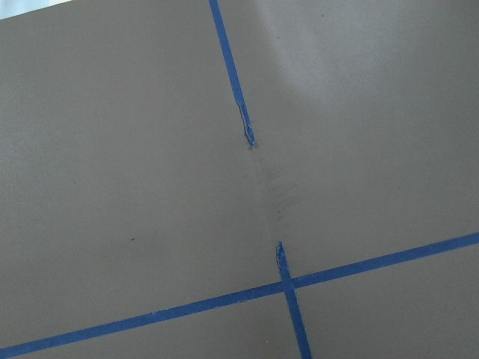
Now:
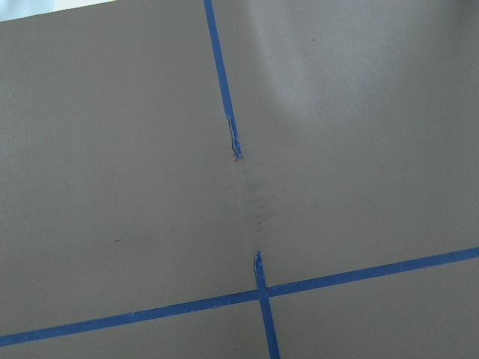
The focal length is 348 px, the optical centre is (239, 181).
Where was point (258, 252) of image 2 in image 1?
[280, 242]
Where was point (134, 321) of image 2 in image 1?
[156, 321]
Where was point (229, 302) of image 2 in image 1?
[253, 296]
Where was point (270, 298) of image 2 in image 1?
[296, 290]
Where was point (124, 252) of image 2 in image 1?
[141, 250]
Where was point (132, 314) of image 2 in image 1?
[153, 314]
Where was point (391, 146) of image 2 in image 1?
[413, 122]
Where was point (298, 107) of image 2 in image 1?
[311, 88]
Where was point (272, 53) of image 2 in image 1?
[280, 33]
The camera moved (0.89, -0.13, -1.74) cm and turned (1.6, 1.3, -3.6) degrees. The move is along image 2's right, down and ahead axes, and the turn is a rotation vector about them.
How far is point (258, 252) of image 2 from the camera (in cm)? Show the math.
Same point in image 1: (280, 242)
Lens distortion: small
Corrected for the turn = (280, 242) rotated by (-1.6, -1.3, 3.6) degrees = (268, 254)
Parallax in x = 268 - 258 = 10 px
Pixels from centre = 268 - 239 = 29 px
Depth = (focal length × move right - pixels from centre × move ahead) / parallax = (348 × 0.89 - 29 × (-1.74)) / 10 = (309.72 - (-50.46)) / 10 = 360.18 / 10 = 36.0 cm
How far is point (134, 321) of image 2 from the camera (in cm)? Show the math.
Same point in image 1: (156, 321)
Lens distortion: small
Corrected for the turn = (156, 321) rotated by (-1.6, -1.3, 3.6) degrees = (137, 327)
Parallax in y = 327 - 321 = 6 px, too small to triangulate
Depth by eye ≈ 35.3 cm
